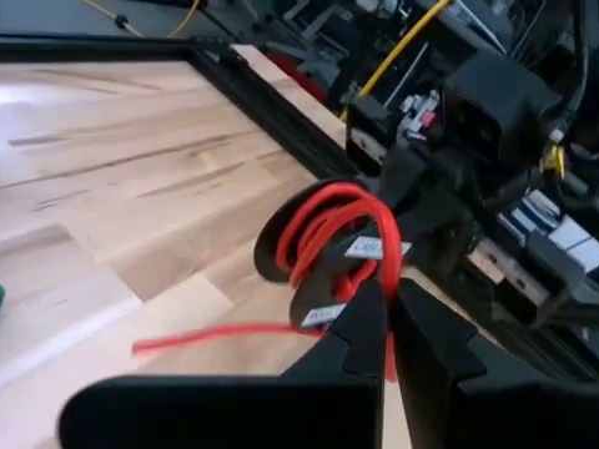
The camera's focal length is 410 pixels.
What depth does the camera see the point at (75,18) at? 209.4cm
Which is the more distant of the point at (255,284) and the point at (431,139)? The point at (255,284)
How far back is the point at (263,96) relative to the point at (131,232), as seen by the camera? 23.4cm
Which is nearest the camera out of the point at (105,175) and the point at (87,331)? The point at (87,331)
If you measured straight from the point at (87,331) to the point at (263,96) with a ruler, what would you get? 39.5cm
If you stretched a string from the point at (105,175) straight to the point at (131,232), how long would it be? 6.4cm
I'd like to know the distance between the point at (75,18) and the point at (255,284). 230.1cm
